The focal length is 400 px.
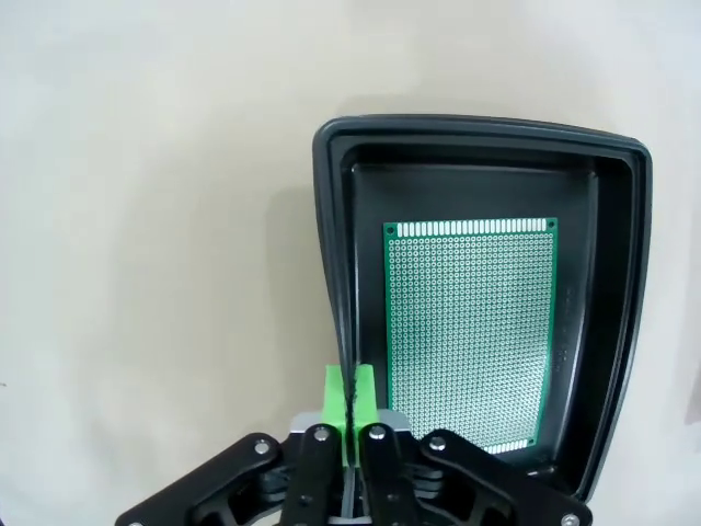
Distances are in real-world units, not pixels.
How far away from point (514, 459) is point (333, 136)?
7.31 inches

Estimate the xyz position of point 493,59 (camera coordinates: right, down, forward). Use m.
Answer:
(0.064, -0.094, 0.152)

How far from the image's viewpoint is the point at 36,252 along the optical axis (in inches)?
6.36

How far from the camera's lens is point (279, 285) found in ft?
0.55

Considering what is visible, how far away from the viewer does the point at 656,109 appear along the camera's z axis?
15.6 cm

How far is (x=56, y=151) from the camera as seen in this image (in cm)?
15.4

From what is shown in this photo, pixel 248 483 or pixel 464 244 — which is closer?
pixel 248 483

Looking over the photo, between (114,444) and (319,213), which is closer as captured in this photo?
(319,213)

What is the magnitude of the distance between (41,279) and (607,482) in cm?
36.3

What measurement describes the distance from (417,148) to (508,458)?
166 mm

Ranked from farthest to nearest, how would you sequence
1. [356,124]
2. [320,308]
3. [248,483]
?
1. [320,308]
2. [356,124]
3. [248,483]

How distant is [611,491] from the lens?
197 millimetres

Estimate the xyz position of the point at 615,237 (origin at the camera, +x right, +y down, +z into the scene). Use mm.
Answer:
(118, -14, 149)

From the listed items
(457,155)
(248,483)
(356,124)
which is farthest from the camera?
(457,155)

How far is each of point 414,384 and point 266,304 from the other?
0.08 m

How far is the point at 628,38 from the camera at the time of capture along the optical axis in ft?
0.49

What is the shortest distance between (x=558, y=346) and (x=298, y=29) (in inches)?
7.53

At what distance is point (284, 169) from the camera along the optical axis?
0.16 metres

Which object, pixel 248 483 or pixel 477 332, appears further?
pixel 477 332

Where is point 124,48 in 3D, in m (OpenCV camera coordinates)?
(-0.109, -0.106, 0.147)

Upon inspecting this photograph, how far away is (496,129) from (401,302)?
82 mm

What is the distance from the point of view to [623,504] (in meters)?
0.20

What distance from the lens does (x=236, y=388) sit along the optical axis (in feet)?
0.57
